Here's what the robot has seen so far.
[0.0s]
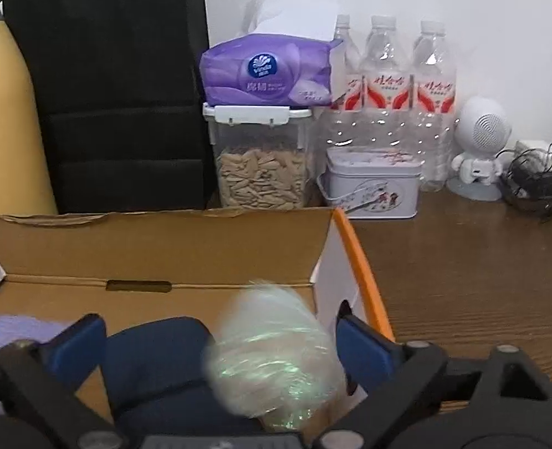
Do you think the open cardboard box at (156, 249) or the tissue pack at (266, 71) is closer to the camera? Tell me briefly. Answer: Closer: the open cardboard box
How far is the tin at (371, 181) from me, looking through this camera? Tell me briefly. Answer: Roughly 17.2 in from the viewpoint.
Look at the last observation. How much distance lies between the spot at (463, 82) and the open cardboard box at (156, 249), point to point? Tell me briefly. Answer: About 18.2 in apart.
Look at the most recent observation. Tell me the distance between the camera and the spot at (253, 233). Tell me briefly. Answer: Roughly 12.3 in.
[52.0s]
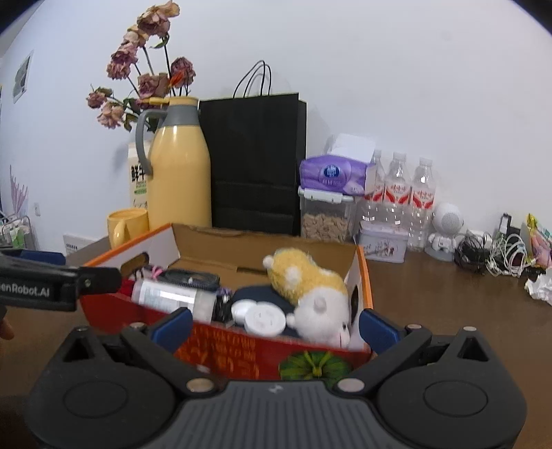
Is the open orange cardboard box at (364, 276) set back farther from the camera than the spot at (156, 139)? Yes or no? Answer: No.
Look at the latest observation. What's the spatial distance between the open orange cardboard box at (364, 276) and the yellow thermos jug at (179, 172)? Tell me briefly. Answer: About 14.4 in, straight-line.
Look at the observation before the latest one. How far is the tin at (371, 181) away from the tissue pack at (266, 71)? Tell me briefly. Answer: Somewhere around 6.3 in.
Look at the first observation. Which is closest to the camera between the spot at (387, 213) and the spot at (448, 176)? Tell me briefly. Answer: The spot at (387, 213) is nearer.
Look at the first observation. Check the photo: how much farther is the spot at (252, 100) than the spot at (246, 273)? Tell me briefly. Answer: Just about 2.9 in.
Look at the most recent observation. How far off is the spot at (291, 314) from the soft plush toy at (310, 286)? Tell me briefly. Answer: Best guess: 1.6 in.
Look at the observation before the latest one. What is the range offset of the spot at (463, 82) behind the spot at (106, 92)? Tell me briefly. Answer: About 3.3 in.
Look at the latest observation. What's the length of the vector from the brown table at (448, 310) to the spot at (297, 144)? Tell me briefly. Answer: Around 16.2 in.
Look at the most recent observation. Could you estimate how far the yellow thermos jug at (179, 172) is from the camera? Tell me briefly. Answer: Around 17.3 in.
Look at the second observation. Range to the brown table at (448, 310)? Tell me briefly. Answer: The depth is 12.8 in.
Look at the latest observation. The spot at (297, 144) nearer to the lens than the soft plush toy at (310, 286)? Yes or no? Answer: No.
